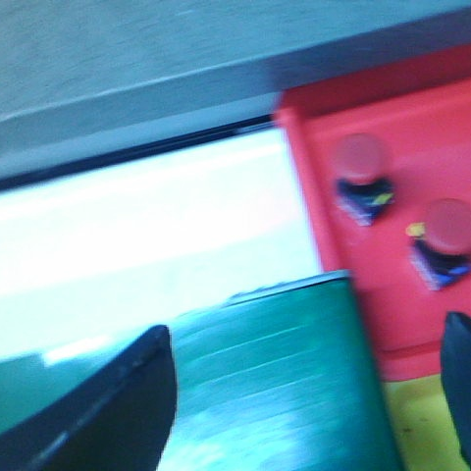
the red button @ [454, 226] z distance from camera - 300mm
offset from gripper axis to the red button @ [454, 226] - 90mm to the right; 35mm down
